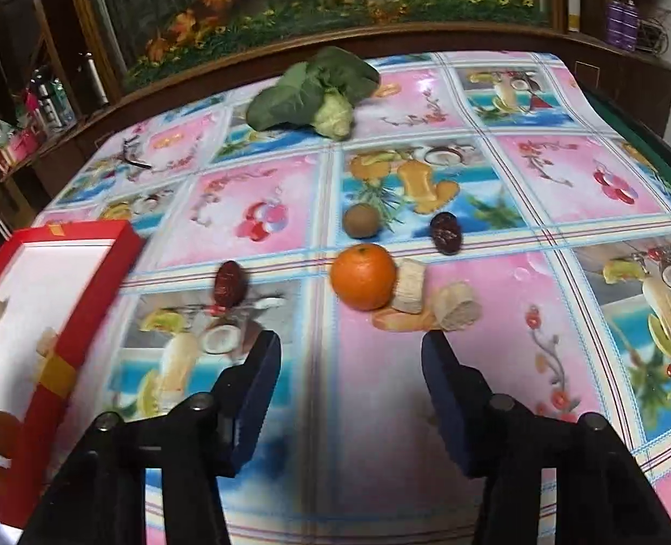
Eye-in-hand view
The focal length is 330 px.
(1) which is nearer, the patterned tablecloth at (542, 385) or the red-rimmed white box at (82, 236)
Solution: the patterned tablecloth
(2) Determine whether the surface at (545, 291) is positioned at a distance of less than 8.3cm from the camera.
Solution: no
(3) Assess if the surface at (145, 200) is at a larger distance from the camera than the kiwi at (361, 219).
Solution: yes
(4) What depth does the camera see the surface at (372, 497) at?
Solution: approximately 10.5cm
